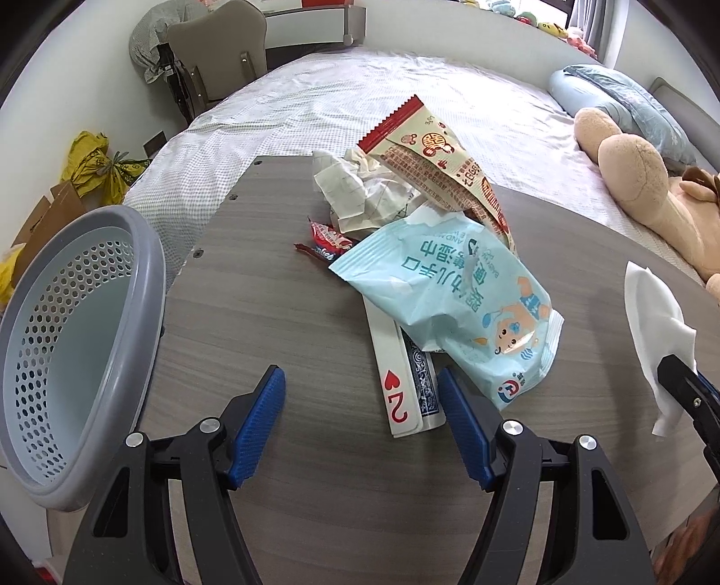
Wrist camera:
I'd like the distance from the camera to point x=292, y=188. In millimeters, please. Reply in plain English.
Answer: Measured from the camera, point x=292, y=188 is 187 millimeters away.
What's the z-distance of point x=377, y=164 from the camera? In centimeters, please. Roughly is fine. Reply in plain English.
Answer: The estimated depth of point x=377, y=164 from the camera is 15 centimeters.
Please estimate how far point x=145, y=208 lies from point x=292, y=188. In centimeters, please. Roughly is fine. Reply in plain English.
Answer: The estimated distance from point x=292, y=188 to point x=145, y=208 is 35 centimeters.
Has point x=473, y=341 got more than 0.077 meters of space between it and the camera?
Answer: yes
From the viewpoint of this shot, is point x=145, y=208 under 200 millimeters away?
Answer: no
